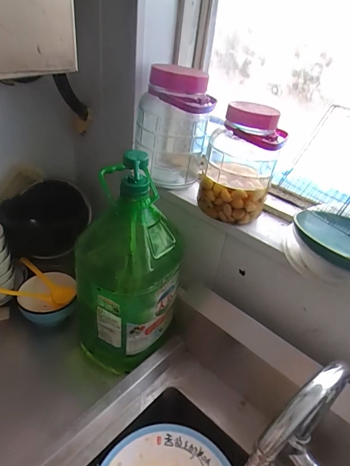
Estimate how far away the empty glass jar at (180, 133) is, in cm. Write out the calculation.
Endpoints: (185, 66), (156, 186)
Actual size ≈ 27.6 cm
Size in pixels = √((185 − 156)² + (186 − 66)²) = 123 px
Focal length ≈ 330 px
Distance from the camera = focal length × actual size ÷ size in pixels = 330 × 27.6 ÷ 123 = 74.0 cm
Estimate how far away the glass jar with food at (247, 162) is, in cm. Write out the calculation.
Endpoints: (260, 104), (219, 221)
Actual size ≈ 24.0 cm
Size in pixels = √((260 − 219)² + (221 − 104)²) = 124 px
Distance from the camera = focal length × actual size ÷ size in pixels = 330 × 24.0 ÷ 124 = 63.9 cm
